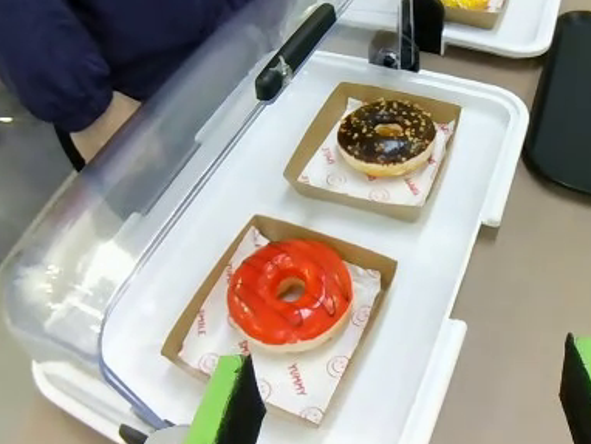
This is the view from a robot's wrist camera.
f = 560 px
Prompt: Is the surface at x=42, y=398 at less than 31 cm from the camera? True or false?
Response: false

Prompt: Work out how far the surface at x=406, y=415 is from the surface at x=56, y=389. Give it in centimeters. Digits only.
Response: 26.7

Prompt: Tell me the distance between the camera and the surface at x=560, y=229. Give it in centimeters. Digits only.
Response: 46.5

